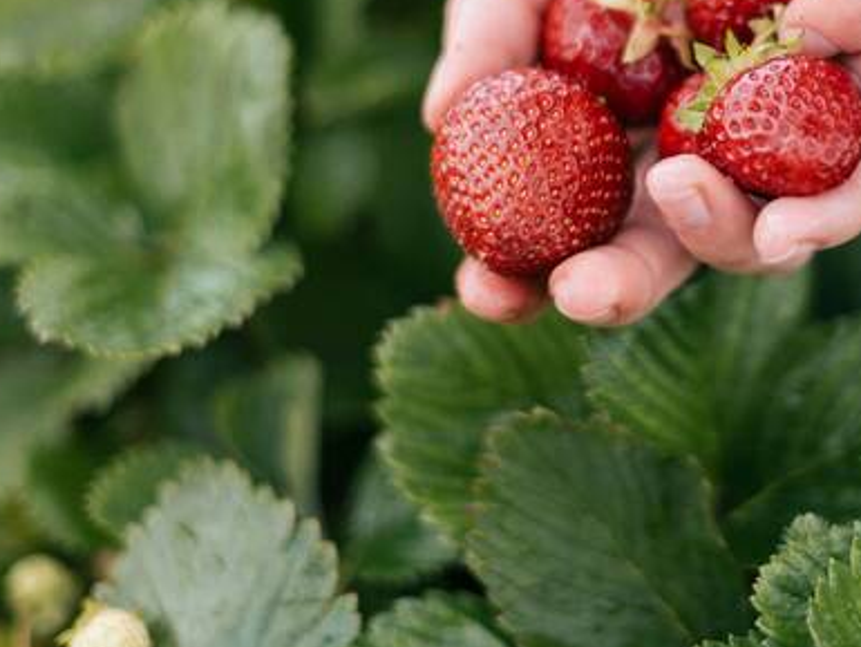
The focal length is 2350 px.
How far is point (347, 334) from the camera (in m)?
0.555
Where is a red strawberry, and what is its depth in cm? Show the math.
Pixel: (531, 171)
Edge pixels: (524, 68), (537, 272)
Size in the image = sqrt((537 - 524)^2 + (272 - 68)^2) = 204 px
Actual size ≈ 3.8 cm
Depth = focal length * actual size / size in the image = 2350 * 3.8 / 204 = 43.8 cm
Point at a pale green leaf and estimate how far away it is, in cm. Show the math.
Pixel: (150, 296)
Edge pixels: (23, 314), (298, 278)
Size in the image = sqrt((298 - 23)^2 + (314 - 278)^2) = 277 px
Actual size ≈ 5.7 cm
Depth = focal length * actual size / size in the image = 2350 * 5.7 / 277 = 48.4 cm
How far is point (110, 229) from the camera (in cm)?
52.0
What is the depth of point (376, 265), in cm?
56.9
